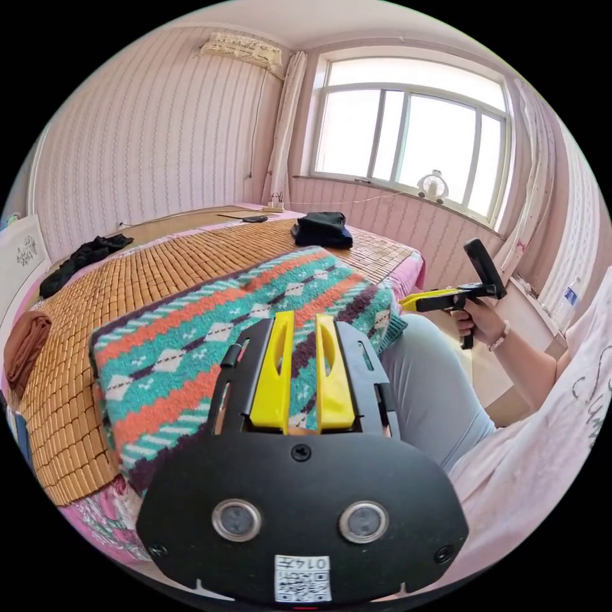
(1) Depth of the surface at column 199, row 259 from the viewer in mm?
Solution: 604 mm
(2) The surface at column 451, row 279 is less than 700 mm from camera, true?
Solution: no
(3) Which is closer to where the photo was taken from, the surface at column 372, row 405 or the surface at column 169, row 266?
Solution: the surface at column 372, row 405
